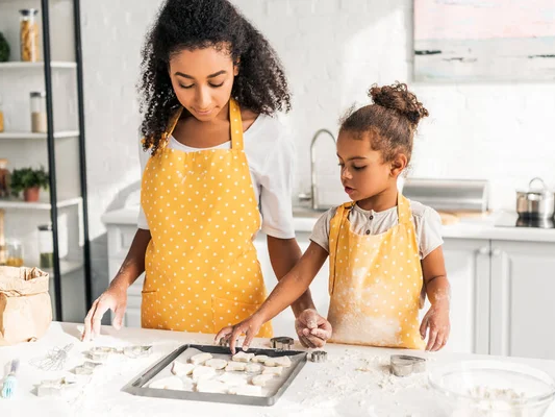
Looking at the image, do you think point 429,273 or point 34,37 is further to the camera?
point 34,37

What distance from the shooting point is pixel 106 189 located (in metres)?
3.80

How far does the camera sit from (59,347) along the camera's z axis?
1.53 m

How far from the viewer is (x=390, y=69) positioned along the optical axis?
11.0ft

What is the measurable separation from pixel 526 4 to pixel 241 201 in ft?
6.45

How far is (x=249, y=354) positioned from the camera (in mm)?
1409

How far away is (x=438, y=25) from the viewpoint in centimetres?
324

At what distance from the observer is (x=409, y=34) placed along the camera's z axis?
10.8 ft

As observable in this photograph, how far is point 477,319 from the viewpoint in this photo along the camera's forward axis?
9.27 feet

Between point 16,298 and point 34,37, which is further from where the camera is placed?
point 34,37

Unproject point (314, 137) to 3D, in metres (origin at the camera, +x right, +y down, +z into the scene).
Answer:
(0.17, -0.32, 3.43)

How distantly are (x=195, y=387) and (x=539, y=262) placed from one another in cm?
184

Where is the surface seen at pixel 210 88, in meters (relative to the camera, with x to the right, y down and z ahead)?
(-0.14, -0.26, 1.61)

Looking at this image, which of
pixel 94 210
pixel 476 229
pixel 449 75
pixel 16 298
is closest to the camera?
pixel 16 298

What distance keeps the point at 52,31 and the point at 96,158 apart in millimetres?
674

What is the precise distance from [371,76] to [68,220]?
1726 mm

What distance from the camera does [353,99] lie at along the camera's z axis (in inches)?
134

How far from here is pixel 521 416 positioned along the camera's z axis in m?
1.02

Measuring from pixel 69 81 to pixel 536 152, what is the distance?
2.26 metres

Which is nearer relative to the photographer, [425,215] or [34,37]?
[425,215]

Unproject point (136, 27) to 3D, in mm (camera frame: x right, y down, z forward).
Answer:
(-683, -878, 3652)

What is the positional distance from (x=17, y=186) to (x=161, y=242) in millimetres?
2225

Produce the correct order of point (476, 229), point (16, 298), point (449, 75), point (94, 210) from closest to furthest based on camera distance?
point (16, 298)
point (476, 229)
point (449, 75)
point (94, 210)
